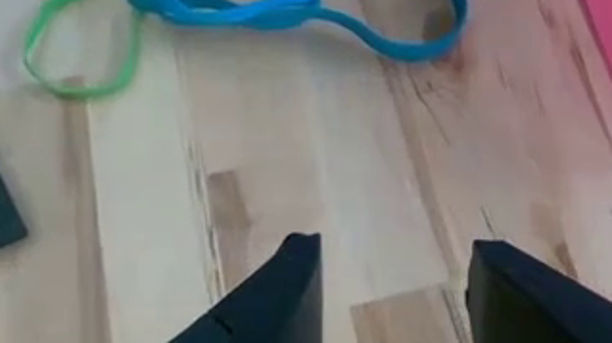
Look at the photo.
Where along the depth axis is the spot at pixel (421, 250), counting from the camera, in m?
0.238 m
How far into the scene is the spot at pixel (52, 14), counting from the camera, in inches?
10.9 in
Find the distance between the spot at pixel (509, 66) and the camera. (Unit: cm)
26.2 cm
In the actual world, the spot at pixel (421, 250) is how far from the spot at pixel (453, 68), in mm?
81 mm
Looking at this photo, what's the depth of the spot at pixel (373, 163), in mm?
250 mm
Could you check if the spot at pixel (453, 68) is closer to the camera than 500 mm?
Yes
